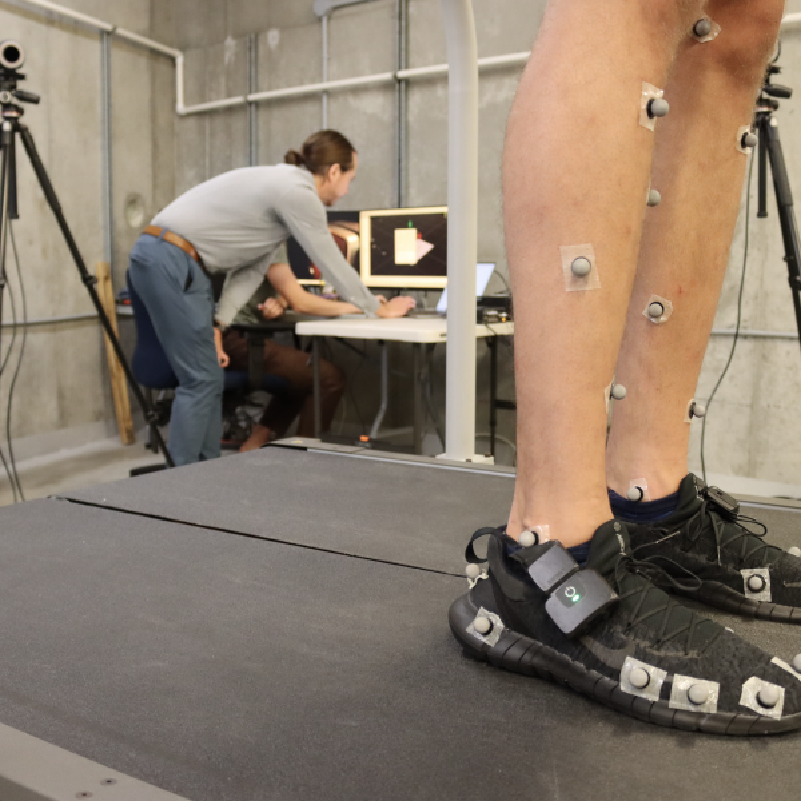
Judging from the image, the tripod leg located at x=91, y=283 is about 1.53 meters long.
